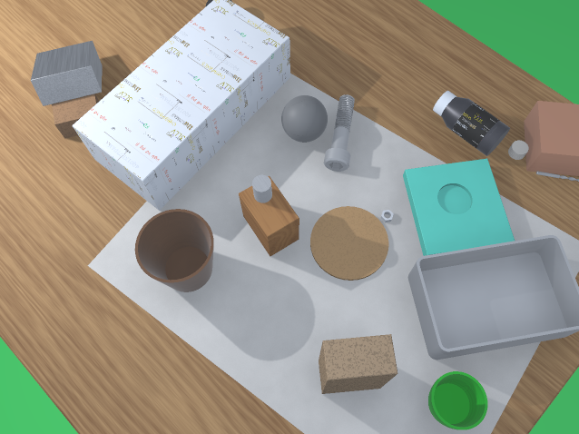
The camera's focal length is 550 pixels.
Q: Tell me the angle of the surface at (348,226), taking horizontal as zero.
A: 0°
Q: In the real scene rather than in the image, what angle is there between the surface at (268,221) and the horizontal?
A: 0°
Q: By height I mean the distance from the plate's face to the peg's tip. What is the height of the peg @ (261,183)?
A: 3 cm
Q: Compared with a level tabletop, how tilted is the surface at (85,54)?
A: 25°
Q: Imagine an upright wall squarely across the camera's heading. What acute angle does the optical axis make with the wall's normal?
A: 66°
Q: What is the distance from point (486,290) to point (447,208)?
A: 10 cm
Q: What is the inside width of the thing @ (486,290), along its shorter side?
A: 9 cm
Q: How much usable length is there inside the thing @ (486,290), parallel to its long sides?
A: 15 cm
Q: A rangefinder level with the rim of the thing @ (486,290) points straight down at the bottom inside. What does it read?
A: 5 cm
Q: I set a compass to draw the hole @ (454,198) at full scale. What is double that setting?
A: 4 cm
